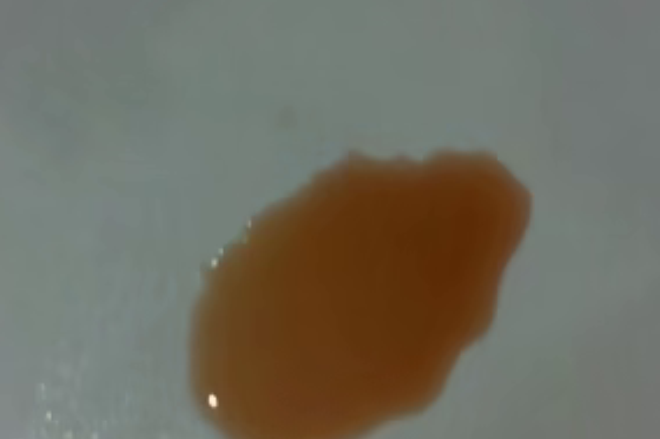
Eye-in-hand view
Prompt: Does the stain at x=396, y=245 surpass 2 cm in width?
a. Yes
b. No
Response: a

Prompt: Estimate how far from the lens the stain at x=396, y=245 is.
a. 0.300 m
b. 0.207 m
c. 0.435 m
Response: b

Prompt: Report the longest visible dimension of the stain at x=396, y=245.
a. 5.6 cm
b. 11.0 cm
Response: a

